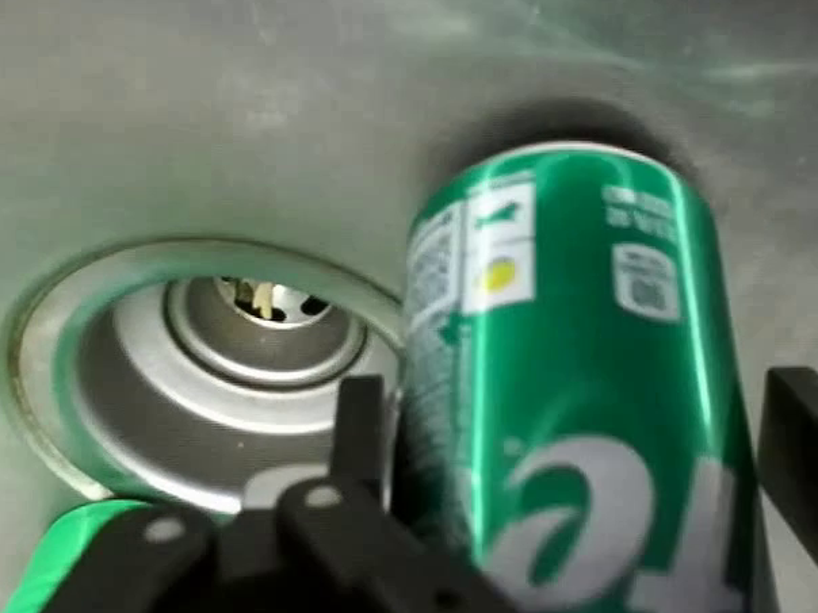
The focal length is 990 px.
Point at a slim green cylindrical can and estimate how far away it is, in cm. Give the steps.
Location: (581, 383)
Opposite edges: (401, 429), (738, 375)
Apparent size = sqrt((738 - 401)^2 + (429 - 375)^2) = 341 px
True size: about 5.2 cm
Distance = focal length * true size / apparent size = 990 * 5.2 / 341 = 15.1 cm
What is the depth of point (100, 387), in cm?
26.0
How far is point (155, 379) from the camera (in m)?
0.280
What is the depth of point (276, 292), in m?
0.292
